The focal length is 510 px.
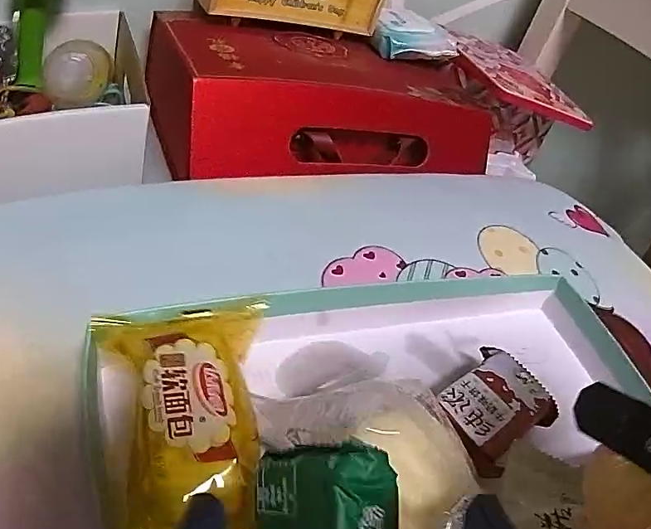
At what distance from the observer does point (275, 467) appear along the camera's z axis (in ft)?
0.469

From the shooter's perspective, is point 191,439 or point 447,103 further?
point 447,103

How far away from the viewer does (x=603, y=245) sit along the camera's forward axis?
430 mm

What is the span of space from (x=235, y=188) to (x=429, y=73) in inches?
13.38

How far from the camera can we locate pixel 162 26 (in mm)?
491

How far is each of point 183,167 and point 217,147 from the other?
0.034 m

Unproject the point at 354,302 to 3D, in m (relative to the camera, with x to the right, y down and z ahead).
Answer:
(0.015, 0.019, 0.262)

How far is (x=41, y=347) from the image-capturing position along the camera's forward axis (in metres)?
0.214

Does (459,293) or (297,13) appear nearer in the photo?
(459,293)

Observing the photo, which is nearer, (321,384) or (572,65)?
(321,384)

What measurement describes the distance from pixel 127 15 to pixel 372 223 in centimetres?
43.5

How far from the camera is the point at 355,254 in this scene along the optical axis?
1.063ft

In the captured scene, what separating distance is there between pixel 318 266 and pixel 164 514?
0.187m

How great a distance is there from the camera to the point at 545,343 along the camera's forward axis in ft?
0.998

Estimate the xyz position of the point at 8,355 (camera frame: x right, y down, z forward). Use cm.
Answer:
(-15.0, 3.5, 20.5)

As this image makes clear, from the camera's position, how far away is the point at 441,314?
0.958 ft

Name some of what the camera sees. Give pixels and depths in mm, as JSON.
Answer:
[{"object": "cup", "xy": [626, 510], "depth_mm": 130}, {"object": "red gift box", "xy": [319, 120], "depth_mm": 444}, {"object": "yellow bread packet", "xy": [187, 419], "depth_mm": 156}, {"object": "brown packet", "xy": [497, 406], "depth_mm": 219}]

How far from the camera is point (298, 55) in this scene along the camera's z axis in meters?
0.486
